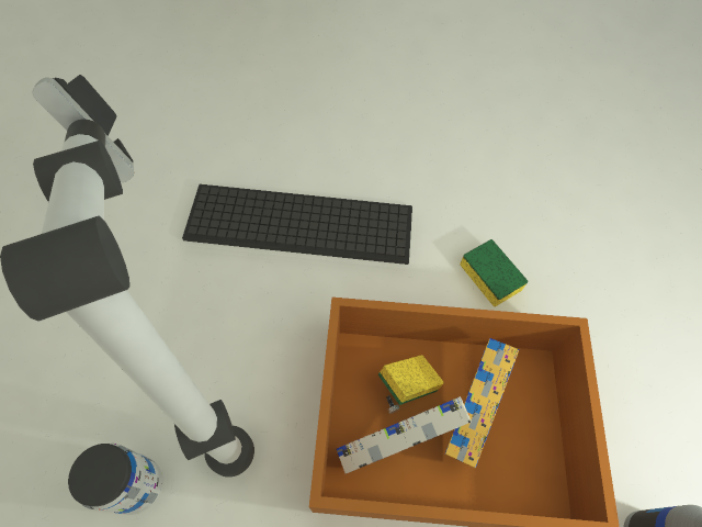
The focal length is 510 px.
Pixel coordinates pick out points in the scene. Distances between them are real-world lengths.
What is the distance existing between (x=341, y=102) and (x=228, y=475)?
0.814 m

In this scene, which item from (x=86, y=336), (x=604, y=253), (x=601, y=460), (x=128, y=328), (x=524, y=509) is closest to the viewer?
(x=128, y=328)

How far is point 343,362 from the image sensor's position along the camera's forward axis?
34.55 inches

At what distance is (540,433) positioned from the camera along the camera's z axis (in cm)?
82.9

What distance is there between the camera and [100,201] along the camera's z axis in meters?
0.429

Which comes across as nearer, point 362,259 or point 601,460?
point 601,460

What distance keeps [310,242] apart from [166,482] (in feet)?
1.537

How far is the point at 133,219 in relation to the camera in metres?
1.012

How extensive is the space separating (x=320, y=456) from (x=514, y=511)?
12.54 inches

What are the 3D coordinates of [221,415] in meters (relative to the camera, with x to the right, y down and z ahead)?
(-0.159, 0.185, 0.627)

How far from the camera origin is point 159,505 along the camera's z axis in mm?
768

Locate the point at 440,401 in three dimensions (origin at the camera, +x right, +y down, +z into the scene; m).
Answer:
(0.148, 0.228, 0.850)

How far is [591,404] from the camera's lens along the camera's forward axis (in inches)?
28.96

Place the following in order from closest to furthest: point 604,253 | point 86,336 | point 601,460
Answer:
1. point 601,460
2. point 86,336
3. point 604,253

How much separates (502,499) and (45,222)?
0.721 meters

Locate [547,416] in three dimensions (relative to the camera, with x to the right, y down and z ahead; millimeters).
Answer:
(323, 251, 842)

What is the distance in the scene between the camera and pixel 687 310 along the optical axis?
94.4 cm

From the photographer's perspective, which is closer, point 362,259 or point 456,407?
point 456,407

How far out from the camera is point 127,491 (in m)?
0.663

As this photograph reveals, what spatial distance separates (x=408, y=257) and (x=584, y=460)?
43.7 centimetres

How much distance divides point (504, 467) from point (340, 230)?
0.499 metres

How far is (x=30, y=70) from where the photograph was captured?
1.204 meters

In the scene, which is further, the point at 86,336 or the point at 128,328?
the point at 86,336
